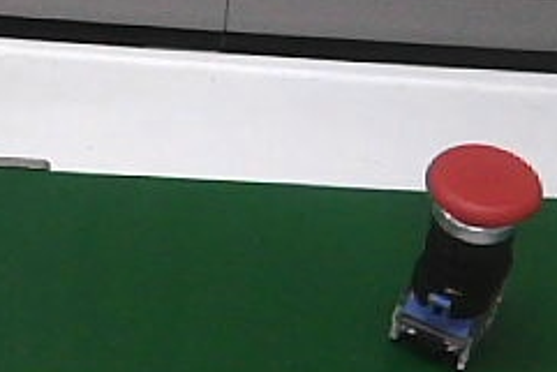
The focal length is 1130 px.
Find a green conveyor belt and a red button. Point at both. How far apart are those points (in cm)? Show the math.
Green conveyor belt: at (5, 317), depth ≈ 41.0 cm
Red button: at (479, 183), depth ≈ 36.2 cm
Difference in the image plane ≈ 16.8 cm
Depth difference = 41.0 − 36.2 = 4.8 cm
Straight-line distance = √(difference in the image plane² + depth difference²) = √(16.8² + 4.8²) = 17.5 cm
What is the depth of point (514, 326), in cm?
42.4
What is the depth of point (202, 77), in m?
0.638
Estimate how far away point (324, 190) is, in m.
0.472
